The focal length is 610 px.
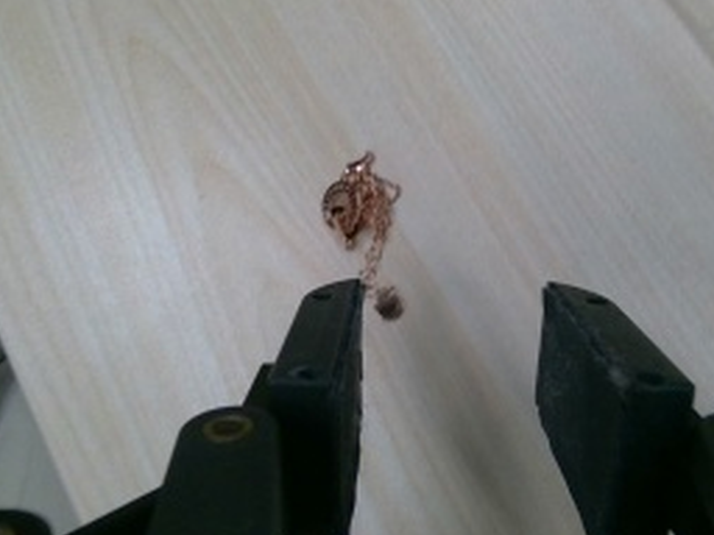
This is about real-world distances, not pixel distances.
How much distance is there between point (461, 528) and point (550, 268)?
65 millimetres

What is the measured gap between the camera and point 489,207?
150 mm

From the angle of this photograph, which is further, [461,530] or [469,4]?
[469,4]

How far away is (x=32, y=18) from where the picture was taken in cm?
18.1

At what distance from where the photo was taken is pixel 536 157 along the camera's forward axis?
15.1 cm

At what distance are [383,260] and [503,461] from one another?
2.22 inches

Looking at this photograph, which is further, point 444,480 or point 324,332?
point 444,480

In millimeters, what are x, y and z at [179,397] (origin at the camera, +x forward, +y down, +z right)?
(155, 33, -44)

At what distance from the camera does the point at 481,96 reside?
6.13 inches

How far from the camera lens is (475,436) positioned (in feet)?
0.464

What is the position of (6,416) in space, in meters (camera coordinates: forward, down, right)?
(0.250, 0.060, -0.141)

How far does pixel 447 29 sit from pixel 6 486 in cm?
23.3

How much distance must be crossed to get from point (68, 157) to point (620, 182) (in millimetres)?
146

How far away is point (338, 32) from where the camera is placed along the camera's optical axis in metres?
0.165

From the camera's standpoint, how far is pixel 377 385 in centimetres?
14.7

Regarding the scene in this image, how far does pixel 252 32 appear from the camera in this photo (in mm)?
169

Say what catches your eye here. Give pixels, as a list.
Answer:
- small chain (361, 207)
